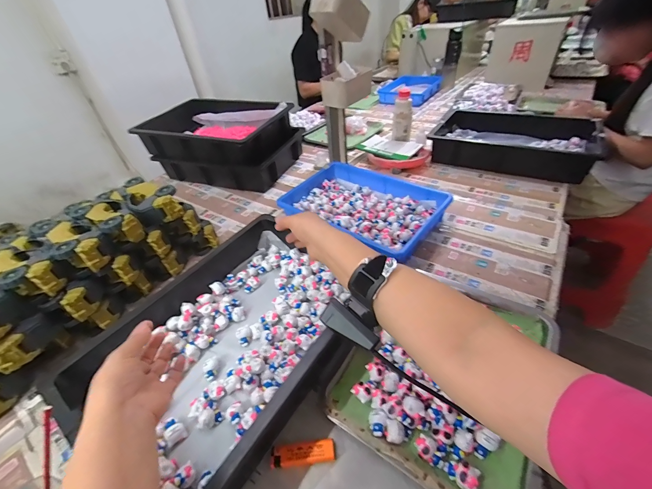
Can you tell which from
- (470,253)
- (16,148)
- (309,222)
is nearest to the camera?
(309,222)

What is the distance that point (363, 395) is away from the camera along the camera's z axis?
1.320 feet

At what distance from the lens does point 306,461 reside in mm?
357

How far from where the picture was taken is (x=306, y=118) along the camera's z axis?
1.238m

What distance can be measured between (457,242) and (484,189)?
27.1cm

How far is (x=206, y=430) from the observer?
0.397 m

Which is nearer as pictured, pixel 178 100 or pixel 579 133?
pixel 579 133

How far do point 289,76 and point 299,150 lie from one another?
138.3cm

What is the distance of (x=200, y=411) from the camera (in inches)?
15.97

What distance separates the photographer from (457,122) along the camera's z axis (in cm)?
106.7

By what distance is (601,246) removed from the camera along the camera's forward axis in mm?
1285

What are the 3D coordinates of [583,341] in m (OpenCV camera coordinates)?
(0.991, 0.374, 1.114)

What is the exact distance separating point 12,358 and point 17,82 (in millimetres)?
1645

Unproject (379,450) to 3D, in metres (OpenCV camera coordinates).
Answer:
(0.065, 0.249, 0.351)

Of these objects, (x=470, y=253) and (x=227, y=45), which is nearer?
(x=470, y=253)

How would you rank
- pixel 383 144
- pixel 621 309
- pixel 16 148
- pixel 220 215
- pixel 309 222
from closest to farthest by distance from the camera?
1. pixel 309 222
2. pixel 220 215
3. pixel 383 144
4. pixel 621 309
5. pixel 16 148

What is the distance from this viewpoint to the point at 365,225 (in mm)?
607

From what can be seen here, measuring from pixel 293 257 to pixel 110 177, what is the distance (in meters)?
1.707

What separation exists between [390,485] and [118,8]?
2.068 m

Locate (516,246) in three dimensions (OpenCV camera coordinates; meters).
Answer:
(0.395, 0.003, 0.600)

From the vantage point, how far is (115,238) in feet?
1.810

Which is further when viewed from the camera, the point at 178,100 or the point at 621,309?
the point at 178,100

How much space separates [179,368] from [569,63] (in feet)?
7.585
